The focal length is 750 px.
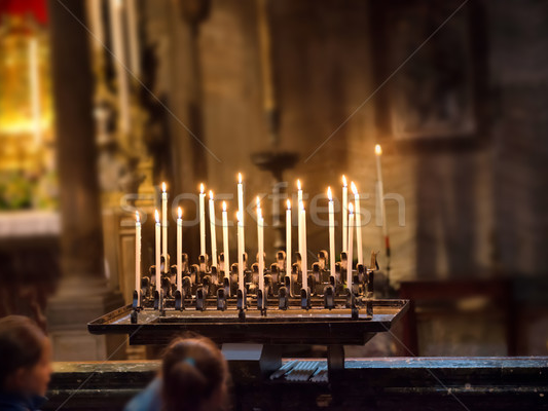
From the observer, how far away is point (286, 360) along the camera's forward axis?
3232 millimetres

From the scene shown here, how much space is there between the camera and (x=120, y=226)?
4.52 m

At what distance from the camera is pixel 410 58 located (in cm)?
475

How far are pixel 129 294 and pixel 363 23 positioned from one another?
7.38 ft

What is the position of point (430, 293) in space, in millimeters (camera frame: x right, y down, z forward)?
(991, 557, 4743)

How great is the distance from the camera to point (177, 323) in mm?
2702

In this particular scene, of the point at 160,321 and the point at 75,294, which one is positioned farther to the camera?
the point at 75,294

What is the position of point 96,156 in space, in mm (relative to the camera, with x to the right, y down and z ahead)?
(-1166, -320, 4869)

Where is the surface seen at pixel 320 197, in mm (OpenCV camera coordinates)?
(279, -47, 4501)

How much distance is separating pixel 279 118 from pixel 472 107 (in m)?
1.24

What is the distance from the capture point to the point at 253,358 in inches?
106

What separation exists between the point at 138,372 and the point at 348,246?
3.39 ft

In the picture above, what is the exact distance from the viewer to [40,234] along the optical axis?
5.69 metres

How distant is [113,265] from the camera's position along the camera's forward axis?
4.47 metres

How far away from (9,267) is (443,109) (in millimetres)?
3452

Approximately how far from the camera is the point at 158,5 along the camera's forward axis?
5.05m

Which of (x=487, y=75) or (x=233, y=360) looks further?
(x=487, y=75)

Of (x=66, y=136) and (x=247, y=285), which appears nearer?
(x=247, y=285)

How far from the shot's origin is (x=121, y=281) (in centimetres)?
441

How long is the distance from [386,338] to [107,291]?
1.70 m

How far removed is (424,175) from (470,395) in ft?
6.87
